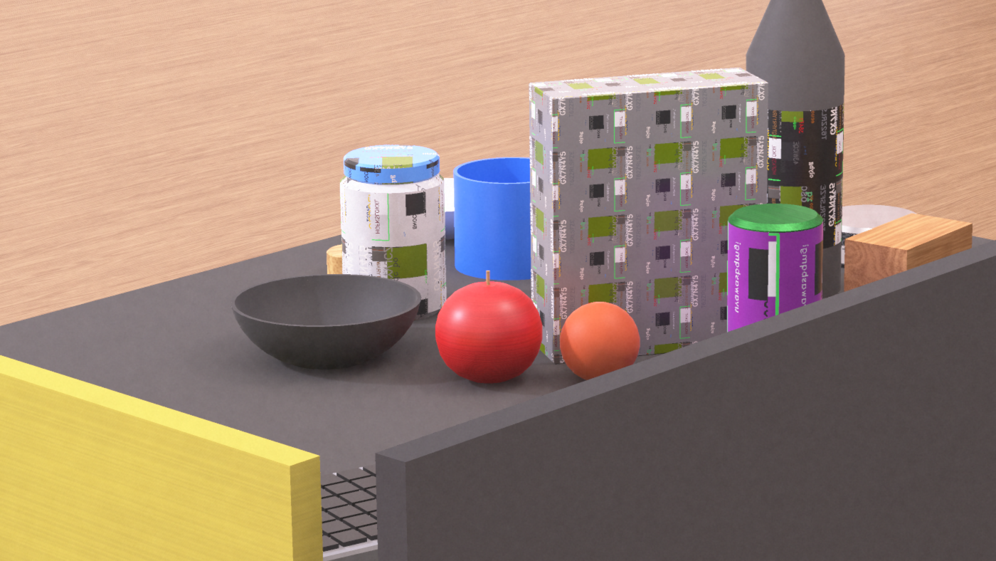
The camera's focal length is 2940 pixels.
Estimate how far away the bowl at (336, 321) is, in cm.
210.0
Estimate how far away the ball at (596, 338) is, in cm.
207.3
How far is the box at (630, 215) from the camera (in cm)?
212.7
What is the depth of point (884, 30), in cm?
683.3
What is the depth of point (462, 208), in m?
2.35
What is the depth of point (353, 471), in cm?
185.4
